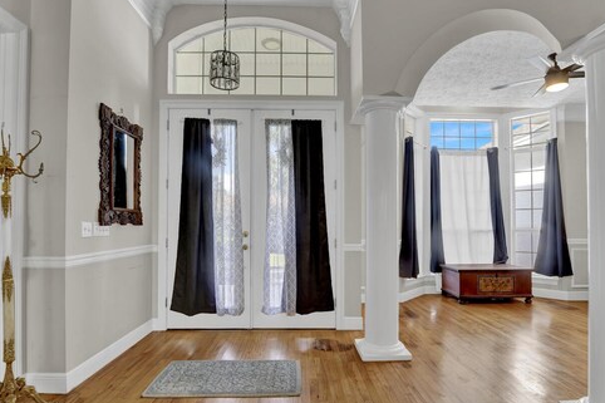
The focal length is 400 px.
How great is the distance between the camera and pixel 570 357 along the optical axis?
344cm

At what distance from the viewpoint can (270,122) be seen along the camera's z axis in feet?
14.8

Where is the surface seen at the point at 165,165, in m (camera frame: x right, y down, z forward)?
(-1.49, -0.39, 4.48)

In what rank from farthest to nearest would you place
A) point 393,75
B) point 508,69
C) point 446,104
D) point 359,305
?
point 446,104 > point 508,69 > point 359,305 > point 393,75

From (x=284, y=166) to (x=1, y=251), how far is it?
8.51 ft

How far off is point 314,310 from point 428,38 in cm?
287

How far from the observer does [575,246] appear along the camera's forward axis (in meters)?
6.25

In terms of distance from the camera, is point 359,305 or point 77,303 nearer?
point 77,303

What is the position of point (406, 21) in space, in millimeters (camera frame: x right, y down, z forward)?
(824, -1418, 3227)

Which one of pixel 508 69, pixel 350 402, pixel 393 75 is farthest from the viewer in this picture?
pixel 508 69

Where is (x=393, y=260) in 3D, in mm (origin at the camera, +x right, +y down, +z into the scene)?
(810, 526, 3539)

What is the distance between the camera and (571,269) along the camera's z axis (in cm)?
614

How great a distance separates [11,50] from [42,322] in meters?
1.86

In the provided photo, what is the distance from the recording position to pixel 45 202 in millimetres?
2885

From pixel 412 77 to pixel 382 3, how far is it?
0.64m

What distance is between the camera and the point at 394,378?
298 cm

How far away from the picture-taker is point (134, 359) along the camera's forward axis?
3491 mm

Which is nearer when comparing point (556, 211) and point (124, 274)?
point (124, 274)

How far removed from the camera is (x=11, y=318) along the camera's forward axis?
242 cm

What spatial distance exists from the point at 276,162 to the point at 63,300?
242 cm

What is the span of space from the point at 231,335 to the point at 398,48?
3.19 m

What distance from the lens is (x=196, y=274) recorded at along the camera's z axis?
436 cm
